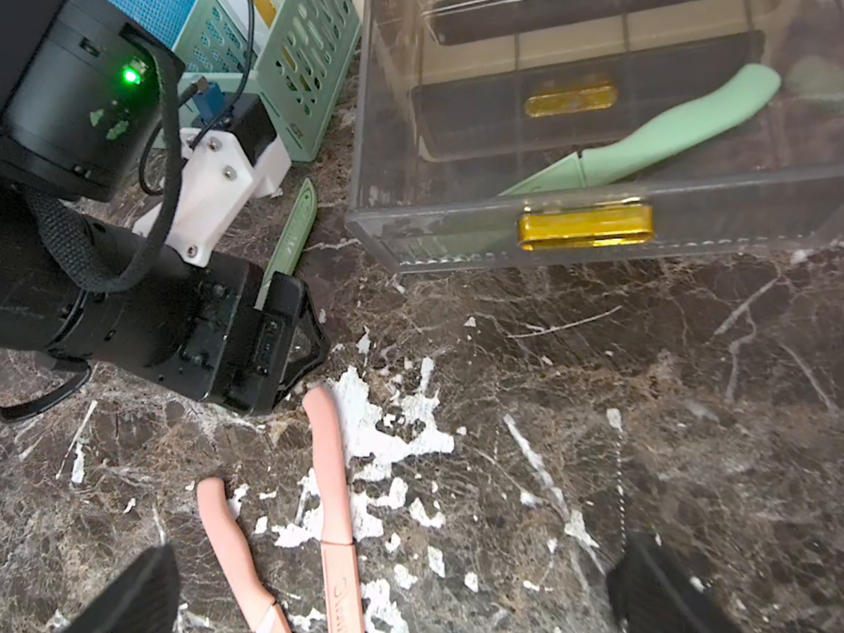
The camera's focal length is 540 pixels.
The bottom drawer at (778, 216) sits 190 millimetres from the gripper's fingertips.
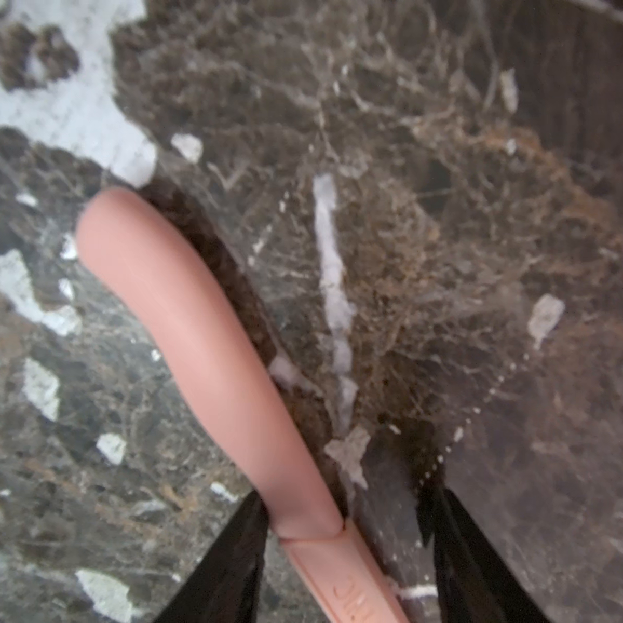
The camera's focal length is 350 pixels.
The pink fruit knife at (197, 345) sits 59 millimetres from the gripper's fingertips.
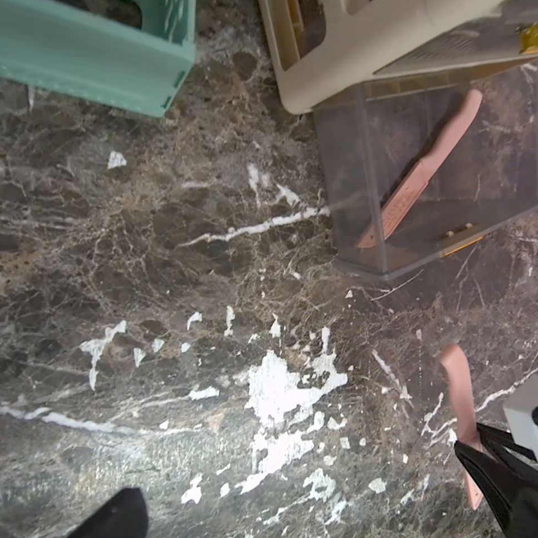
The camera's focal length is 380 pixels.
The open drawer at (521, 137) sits 438 millimetres from the gripper's fingertips.
